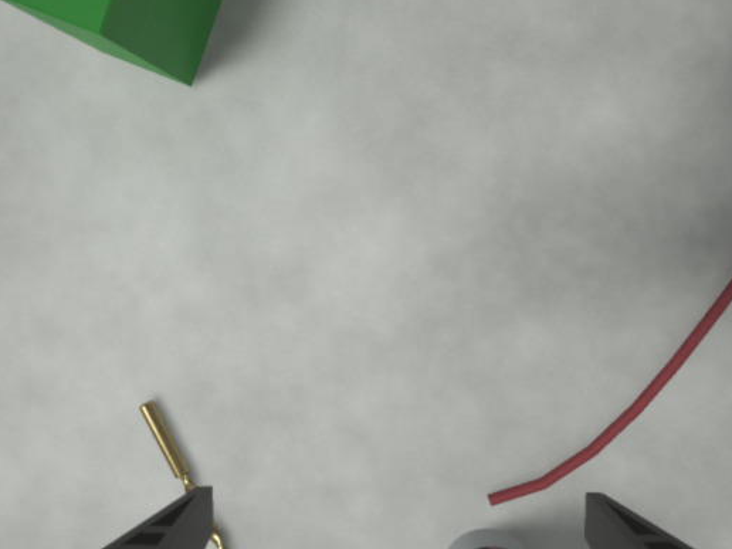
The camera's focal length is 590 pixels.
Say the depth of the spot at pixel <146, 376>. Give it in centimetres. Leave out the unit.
28.3
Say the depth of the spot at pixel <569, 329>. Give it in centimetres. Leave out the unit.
26.9
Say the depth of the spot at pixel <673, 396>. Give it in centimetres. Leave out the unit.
27.0
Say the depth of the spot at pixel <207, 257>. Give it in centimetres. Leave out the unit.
27.5
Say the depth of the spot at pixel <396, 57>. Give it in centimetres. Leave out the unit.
25.9
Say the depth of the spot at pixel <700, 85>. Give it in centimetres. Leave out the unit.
25.4
